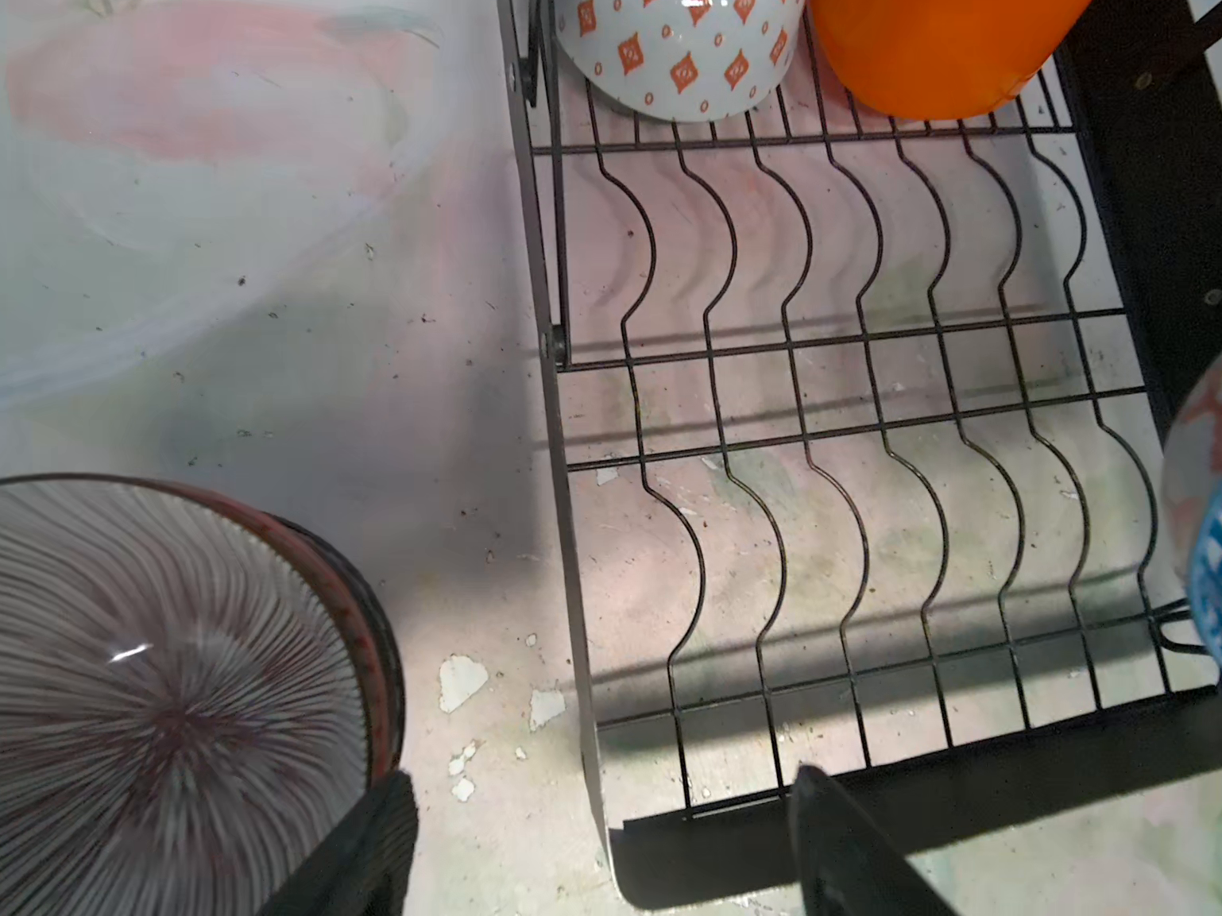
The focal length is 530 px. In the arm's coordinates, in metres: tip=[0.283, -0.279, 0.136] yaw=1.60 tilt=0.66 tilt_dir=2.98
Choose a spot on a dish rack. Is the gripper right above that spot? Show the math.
Dish rack: at (884, 331)
Spot straight below the gripper: (546, 678)
Gap right in the picture ≈ 0.152 m
Gap up in the picture ≈ 0.142 m
Picture right, in the arm's axes = (cos(yaw), sin(yaw)) = (cos(1.60), sin(1.60)) = (-0.029, 1.000)
Picture up, in the arm's axes = (-sin(yaw), cos(yaw)) = (-1.000, -0.029)
Move = gap right × picture right + gap up × picture up = 0.152 × (-0.029, 1.000) + 0.142 × (-1.000, -0.029) = (-0.146, 0.148) m
Goal = tip + move = (0.283, -0.279) + (-0.146, 0.148) = (0.137, -0.131) m
Distance to move = √((-0.146)² + 0.148²) = 0.208 m
Lined up (within 0.02 m)? 0.208 ≥ 0.02, so no
